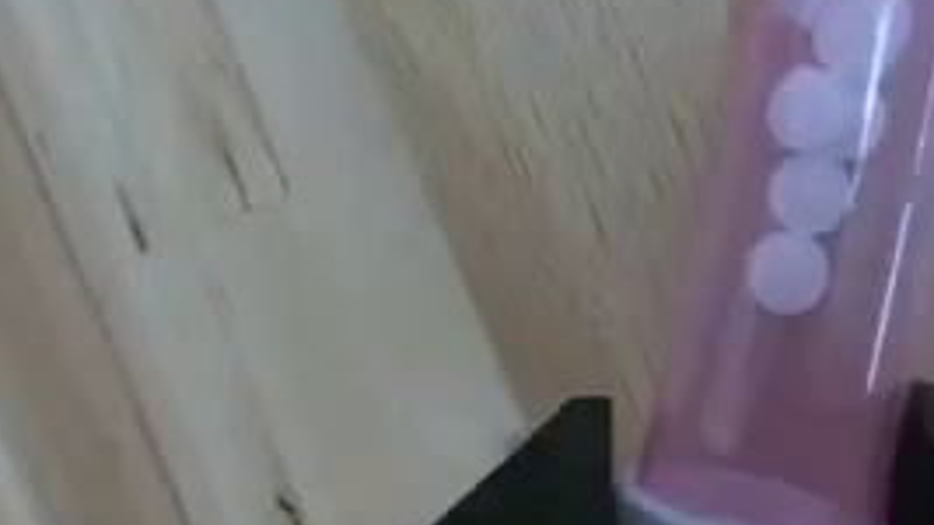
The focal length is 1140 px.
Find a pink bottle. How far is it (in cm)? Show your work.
Pixel: (869, 15)
Edges: (699, 225), (929, 272)
Size in the image = √((929 - 699)² + (272 - 225)²) = 235 px
True size ≈ 2.1 cm
Distance = focal length × true size / size in the image = 1140 × 2.1 / 235 = 10.2 cm
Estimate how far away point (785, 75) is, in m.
0.10
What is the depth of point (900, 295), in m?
0.10
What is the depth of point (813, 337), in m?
0.10
